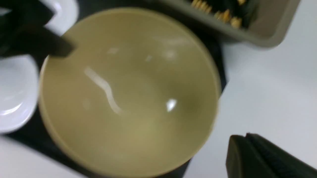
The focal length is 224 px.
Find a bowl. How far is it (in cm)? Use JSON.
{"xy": [129, 91], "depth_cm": 36.1}
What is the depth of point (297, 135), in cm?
38.1
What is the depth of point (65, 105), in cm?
30.6
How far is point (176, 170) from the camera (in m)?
0.354
